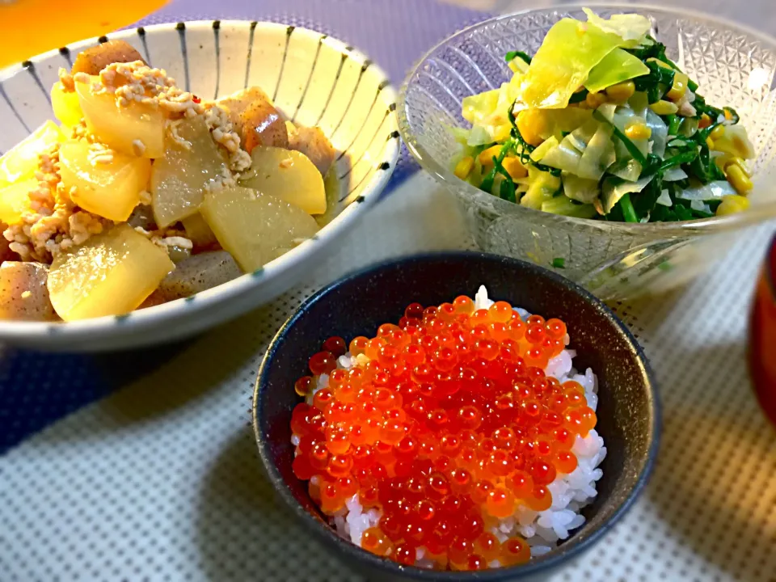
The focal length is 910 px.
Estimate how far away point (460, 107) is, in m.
0.372
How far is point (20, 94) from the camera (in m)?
0.360
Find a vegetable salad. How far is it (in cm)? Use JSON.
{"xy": [605, 130], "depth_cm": 31.9}
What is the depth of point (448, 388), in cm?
26.5
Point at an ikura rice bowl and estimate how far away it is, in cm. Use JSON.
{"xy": [451, 435], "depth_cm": 25.5}
